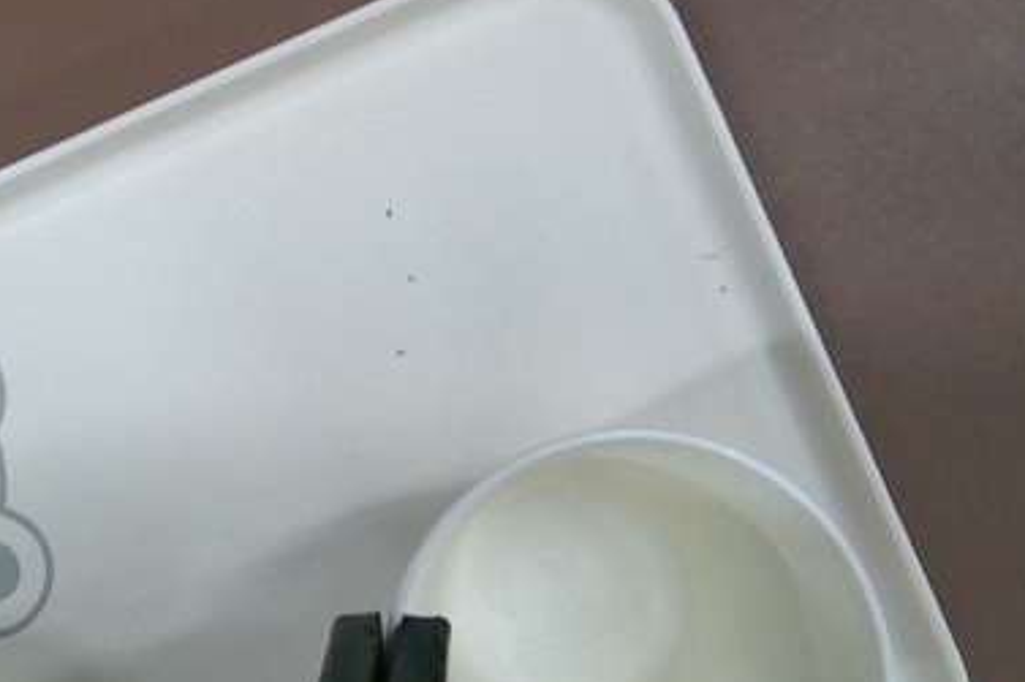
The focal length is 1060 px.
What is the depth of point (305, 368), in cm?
25.7
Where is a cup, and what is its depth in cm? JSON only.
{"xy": [648, 596], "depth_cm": 23.0}
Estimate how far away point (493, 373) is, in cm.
25.3
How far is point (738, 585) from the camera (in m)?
0.21
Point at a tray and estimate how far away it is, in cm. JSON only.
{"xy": [44, 468], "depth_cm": 26.1}
